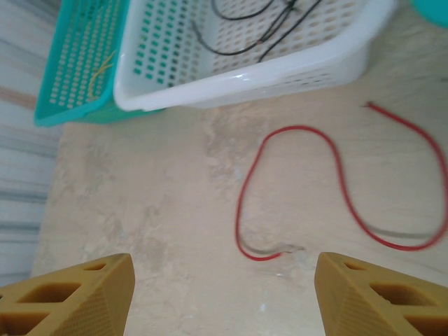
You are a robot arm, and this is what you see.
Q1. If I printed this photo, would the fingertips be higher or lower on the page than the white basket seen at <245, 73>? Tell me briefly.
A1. The fingertips are lower in the photo.

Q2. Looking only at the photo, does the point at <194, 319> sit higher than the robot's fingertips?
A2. No.

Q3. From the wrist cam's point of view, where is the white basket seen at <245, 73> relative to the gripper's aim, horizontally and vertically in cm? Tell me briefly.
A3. Go 1 cm right and 4 cm up.

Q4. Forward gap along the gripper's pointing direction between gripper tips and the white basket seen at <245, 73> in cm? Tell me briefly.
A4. 12 cm forward.

